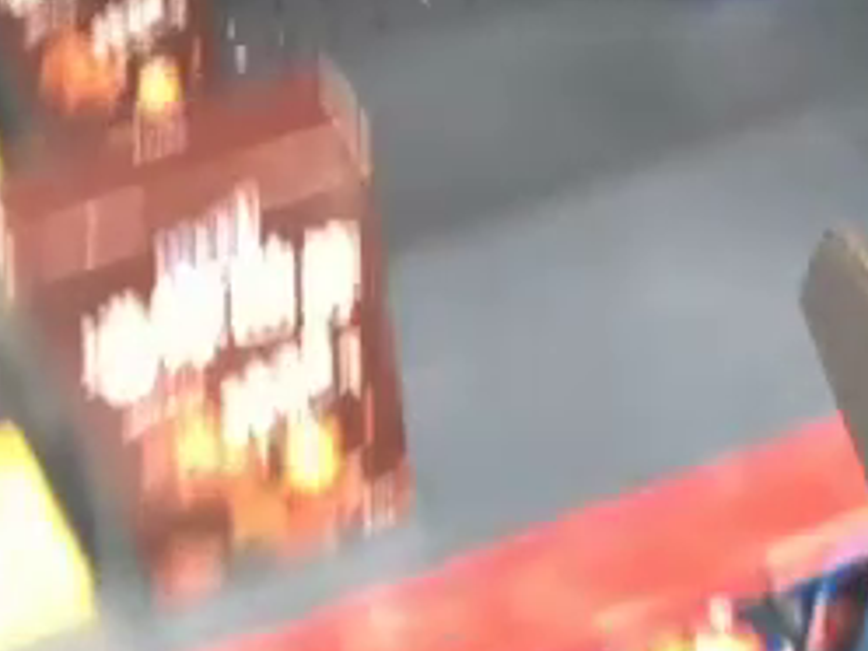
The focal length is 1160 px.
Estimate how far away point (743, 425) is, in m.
0.367
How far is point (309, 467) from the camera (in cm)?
31.1
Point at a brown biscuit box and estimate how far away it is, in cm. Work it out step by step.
Location: (194, 246)
Endpoints: (75, 390), (381, 280)
Size in the image = sqrt((381 - 75)^2 + (390 - 280)^2) = 325 px
True size ≈ 7.6 cm
Depth = focal length * true size / size in the image = 1160 * 7.6 / 325 = 27.1 cm
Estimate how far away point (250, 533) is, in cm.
32.2
